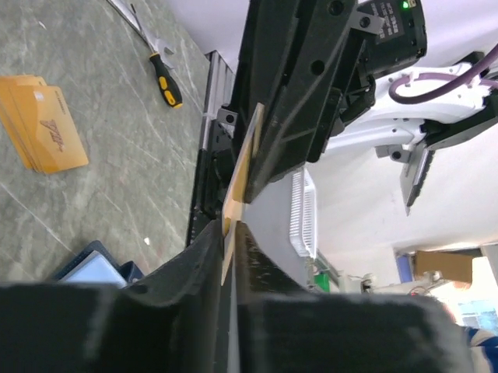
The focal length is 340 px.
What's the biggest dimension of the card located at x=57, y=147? 85 millimetres
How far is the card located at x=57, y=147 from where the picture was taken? 330 millimetres
